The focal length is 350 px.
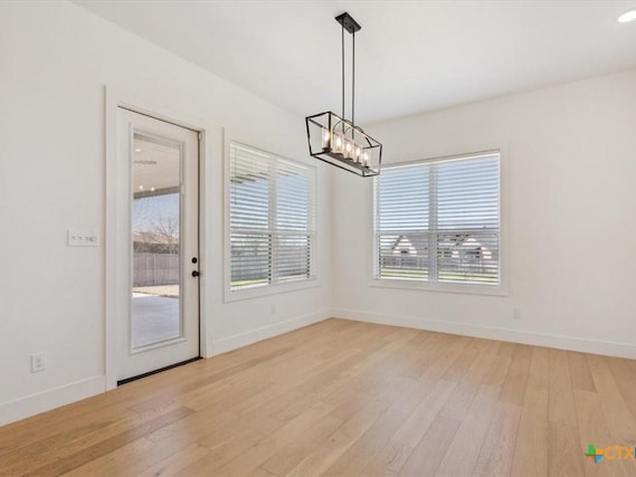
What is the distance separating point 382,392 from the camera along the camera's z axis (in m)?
2.90

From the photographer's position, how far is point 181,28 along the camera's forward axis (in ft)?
10.1

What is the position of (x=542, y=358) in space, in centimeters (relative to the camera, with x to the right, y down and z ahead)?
(240, 128, 375)

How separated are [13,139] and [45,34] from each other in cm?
84

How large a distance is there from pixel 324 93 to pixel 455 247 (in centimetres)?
266

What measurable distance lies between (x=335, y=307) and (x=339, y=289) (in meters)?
0.30

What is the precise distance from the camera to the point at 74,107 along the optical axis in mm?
2792

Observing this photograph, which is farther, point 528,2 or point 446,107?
point 446,107

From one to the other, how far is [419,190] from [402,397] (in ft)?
10.2

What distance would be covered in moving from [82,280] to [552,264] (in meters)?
4.81

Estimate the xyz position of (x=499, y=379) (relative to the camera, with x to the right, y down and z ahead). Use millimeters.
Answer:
(1644, 1277, 3181)

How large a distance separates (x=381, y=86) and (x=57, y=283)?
3.78 meters

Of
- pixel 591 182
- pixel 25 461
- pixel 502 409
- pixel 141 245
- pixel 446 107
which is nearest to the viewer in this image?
pixel 25 461

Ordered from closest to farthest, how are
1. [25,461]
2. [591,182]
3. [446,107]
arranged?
[25,461] < [591,182] < [446,107]

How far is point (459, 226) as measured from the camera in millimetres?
4728

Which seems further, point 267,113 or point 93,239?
point 267,113

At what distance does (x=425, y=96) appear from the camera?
176 inches

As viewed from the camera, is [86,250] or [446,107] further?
[446,107]

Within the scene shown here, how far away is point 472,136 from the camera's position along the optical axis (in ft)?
15.2

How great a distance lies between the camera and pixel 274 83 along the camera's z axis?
4135mm

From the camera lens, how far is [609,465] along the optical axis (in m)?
1.95

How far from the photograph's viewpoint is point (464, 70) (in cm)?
379

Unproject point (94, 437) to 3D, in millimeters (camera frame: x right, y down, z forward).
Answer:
(-1411, 1257, 2245)
